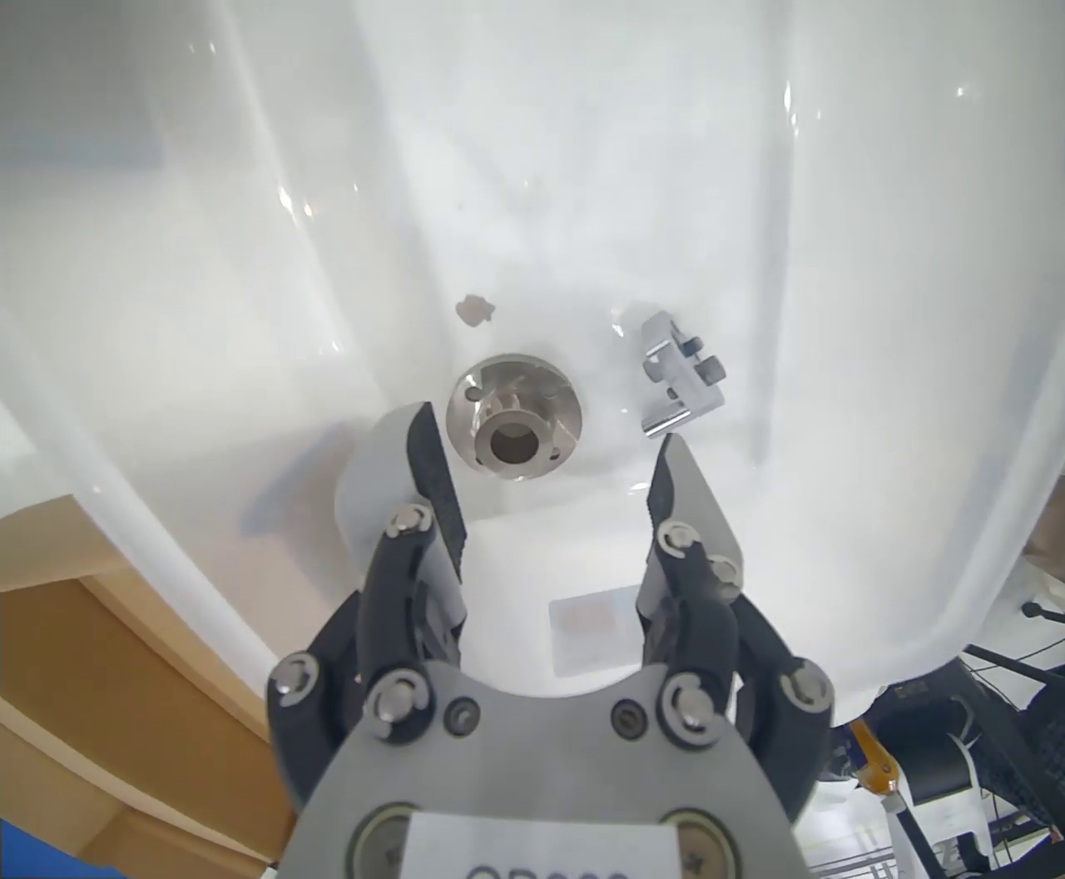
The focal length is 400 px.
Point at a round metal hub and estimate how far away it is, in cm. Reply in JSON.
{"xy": [512, 410], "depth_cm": 13.9}
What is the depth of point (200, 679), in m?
0.252
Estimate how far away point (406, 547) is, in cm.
8.8
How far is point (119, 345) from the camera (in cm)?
14.6
